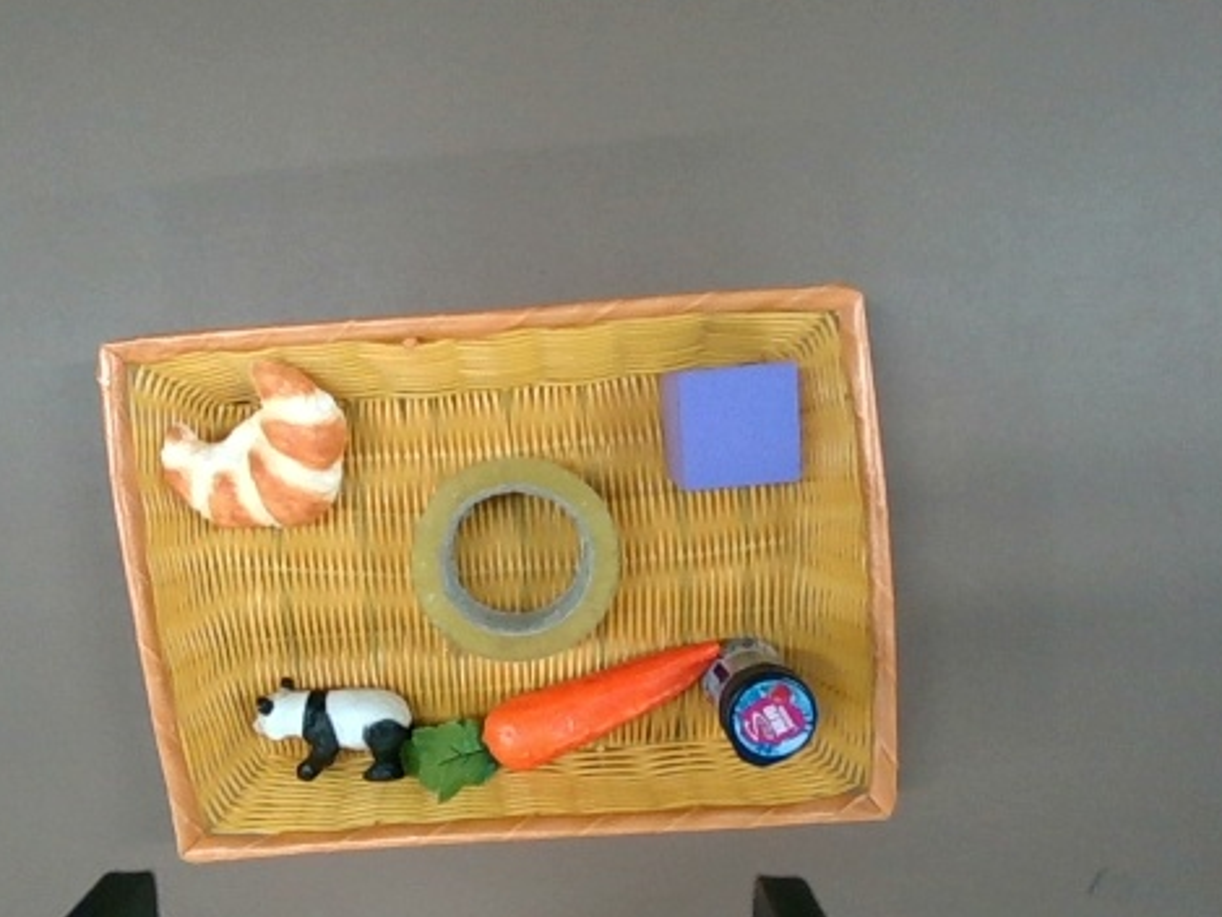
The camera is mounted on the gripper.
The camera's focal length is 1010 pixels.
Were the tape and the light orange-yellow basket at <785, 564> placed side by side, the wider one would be the light orange-yellow basket.
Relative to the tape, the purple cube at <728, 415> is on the right in the image.
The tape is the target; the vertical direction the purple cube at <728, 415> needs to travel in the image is down.
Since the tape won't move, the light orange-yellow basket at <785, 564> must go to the left in the image to meet it.
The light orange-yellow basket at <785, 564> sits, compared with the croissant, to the right in the photo.
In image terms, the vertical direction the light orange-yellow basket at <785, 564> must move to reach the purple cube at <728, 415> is up.
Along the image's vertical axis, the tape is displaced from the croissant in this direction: down.
